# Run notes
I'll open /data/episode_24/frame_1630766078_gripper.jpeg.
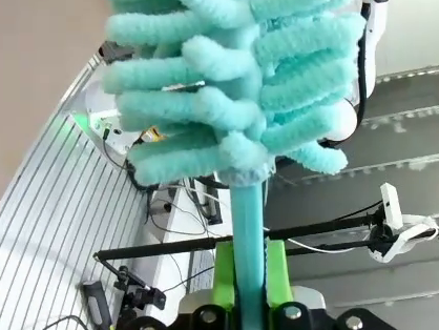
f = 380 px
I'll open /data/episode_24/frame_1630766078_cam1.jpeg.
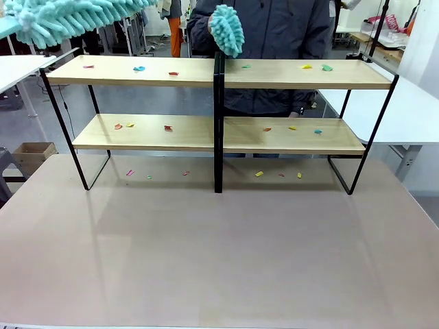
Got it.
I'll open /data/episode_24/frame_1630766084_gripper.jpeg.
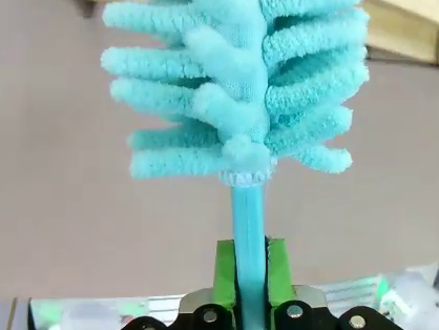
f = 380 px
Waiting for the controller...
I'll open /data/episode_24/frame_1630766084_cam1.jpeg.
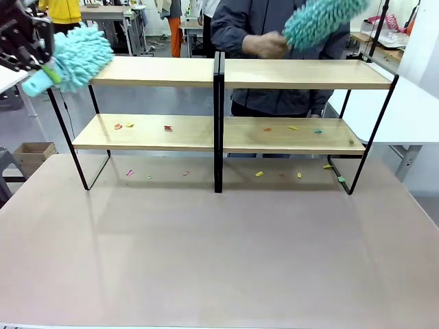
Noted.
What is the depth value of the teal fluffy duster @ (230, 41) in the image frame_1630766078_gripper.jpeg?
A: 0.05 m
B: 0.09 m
B
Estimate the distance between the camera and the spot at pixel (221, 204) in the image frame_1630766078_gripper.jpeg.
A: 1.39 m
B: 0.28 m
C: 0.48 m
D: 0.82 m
A
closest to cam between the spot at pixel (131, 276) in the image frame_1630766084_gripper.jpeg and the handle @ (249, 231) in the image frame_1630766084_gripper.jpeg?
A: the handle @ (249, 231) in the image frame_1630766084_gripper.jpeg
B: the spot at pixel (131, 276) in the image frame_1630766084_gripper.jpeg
A
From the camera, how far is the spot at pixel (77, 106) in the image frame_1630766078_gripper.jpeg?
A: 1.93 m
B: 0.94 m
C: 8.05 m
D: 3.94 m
B
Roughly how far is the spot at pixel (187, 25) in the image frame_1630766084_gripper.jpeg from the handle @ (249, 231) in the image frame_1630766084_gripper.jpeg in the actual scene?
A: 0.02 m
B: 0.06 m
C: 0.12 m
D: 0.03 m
B
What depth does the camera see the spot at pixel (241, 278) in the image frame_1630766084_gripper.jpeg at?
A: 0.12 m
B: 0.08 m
A
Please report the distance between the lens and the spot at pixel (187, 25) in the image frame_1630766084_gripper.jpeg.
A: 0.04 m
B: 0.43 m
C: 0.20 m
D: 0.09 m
D
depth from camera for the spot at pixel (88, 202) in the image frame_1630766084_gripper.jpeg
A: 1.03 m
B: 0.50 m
B
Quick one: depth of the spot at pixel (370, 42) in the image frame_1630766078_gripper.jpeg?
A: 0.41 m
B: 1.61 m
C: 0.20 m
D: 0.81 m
D
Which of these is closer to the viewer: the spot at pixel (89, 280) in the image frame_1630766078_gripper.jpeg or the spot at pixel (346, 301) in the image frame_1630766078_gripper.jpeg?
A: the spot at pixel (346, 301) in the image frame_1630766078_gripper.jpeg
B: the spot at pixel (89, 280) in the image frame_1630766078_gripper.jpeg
B
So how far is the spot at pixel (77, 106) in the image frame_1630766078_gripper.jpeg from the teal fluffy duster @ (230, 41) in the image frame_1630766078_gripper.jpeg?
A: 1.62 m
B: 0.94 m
B
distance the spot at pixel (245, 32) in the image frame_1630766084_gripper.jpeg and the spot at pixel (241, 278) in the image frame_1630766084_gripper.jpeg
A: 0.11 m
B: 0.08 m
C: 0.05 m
B
